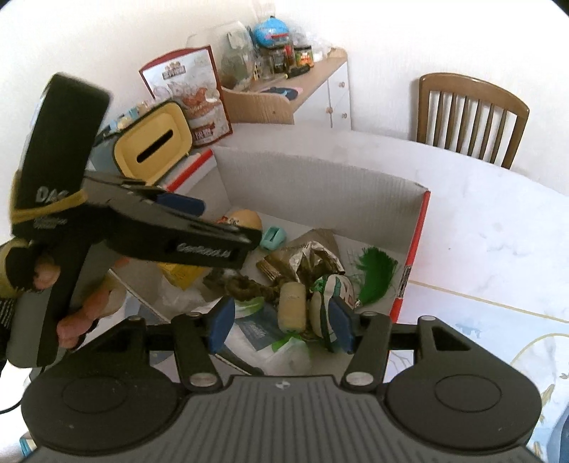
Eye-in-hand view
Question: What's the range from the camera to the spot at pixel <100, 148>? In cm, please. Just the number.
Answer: 38.0

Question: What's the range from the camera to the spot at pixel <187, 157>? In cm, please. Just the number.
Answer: 51.6

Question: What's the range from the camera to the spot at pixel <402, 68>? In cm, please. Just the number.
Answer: 79.3

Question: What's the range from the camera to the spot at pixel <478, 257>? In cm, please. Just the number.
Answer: 27.1

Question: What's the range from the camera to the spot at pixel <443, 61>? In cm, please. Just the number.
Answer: 68.7

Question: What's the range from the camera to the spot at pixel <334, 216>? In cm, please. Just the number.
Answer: 30.7

